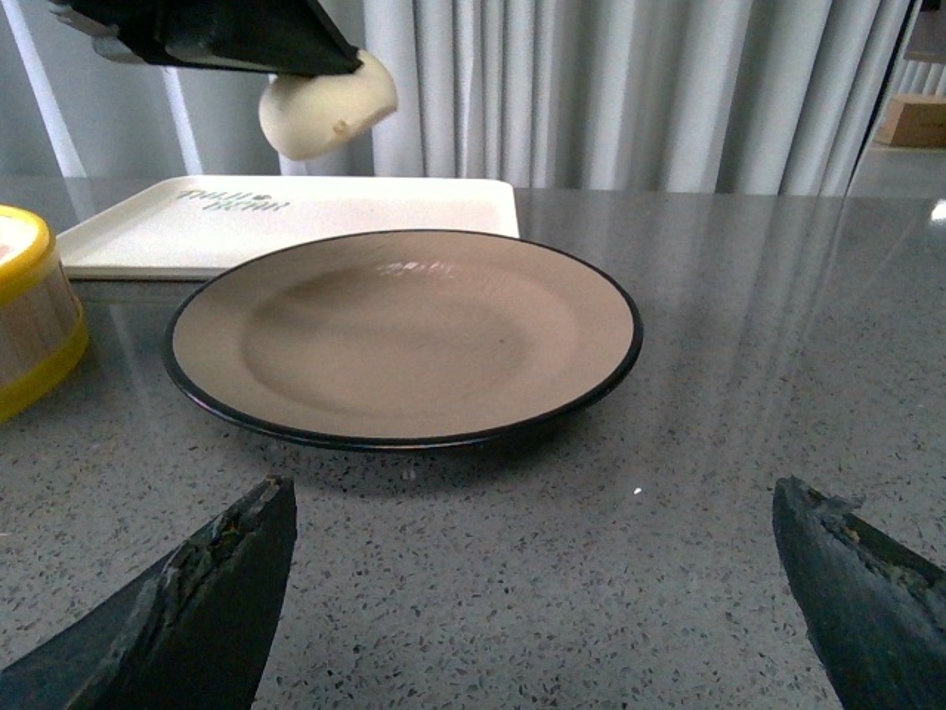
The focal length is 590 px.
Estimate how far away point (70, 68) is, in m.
0.662
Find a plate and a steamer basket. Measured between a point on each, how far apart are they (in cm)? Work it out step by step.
Plate: at (419, 339), depth ~ 32.5 cm
Steamer basket: at (45, 336), depth ~ 30.8 cm
Gap across the image ~ 19.7 cm
Depth gap = 32.5 - 30.8 = 1.7 cm
Straight-line distance = sqrt(gap across the image**2 + depth gap**2) = sqrt(19.7**2 + 1.7**2) = 19.8 cm
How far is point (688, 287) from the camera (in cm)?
44.2
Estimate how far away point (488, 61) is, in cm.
62.0
